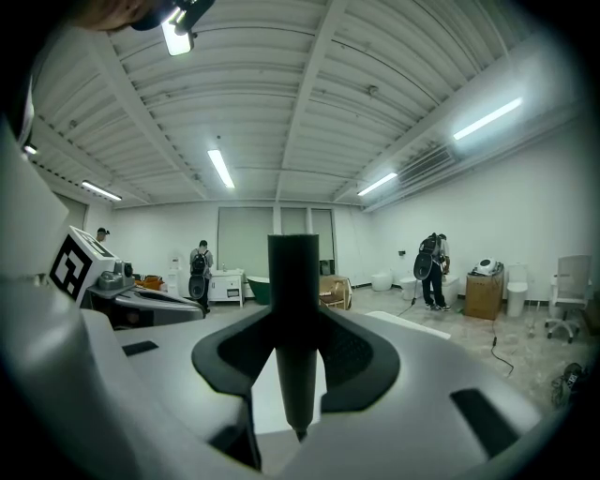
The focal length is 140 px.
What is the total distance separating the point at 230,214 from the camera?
381.5 centimetres

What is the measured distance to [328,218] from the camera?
4.574 metres

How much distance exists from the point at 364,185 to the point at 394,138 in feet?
5.481

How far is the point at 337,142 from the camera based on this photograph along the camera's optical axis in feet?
6.809

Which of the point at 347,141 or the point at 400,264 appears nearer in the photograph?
the point at 347,141

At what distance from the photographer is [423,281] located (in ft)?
6.869

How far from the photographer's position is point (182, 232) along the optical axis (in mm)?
3317

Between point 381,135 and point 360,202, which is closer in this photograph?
point 381,135

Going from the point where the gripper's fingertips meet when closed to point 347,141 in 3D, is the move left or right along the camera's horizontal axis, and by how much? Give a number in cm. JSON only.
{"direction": "right", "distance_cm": 77.5}

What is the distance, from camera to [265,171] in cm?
281.2

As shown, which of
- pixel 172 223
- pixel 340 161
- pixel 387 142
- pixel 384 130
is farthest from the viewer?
pixel 172 223

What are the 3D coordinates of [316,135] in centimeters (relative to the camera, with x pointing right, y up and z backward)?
(24.1, 156.9, -190.7)

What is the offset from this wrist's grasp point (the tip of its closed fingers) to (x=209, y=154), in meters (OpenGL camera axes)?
(-1.267, 1.209, -1.503)

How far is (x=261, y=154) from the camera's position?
2.270 metres

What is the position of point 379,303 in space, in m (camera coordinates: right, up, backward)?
(1.782, -1.511, -2.806)

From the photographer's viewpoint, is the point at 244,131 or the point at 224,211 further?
the point at 224,211

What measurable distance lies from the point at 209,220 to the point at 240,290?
2128 mm

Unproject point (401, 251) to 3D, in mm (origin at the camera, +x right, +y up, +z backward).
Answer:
(2870, -422, -3520)

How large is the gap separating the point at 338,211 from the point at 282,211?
184.3 centimetres

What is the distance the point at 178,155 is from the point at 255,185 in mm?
1869

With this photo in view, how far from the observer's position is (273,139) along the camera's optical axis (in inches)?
76.24

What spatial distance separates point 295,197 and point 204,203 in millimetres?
2681

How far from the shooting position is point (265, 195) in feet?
12.559

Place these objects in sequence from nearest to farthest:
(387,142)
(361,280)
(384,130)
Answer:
(384,130) → (387,142) → (361,280)

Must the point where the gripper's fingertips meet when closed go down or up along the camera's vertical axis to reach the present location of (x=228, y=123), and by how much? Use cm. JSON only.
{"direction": "up", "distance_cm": 160.3}

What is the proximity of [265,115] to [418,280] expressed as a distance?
4.182m

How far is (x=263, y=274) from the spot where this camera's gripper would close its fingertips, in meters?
3.983
